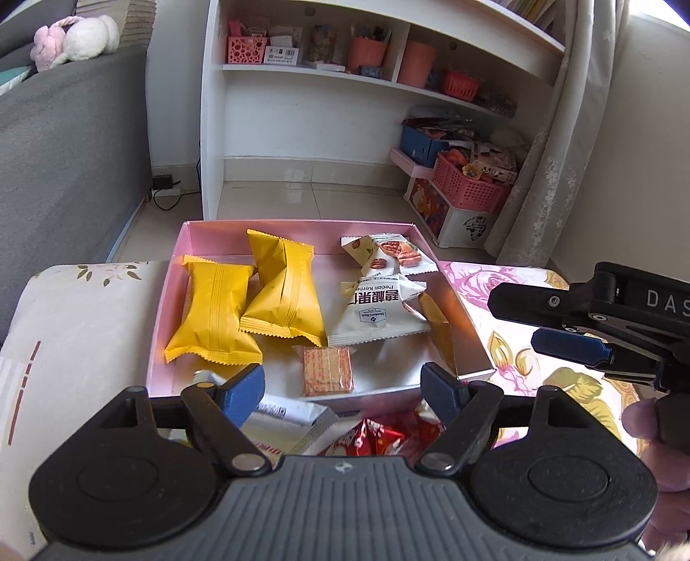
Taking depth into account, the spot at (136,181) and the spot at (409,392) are 92.2 cm apart.
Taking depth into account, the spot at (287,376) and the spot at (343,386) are 4.4 cm apart.
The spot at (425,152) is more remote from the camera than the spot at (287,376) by 71.8 cm.
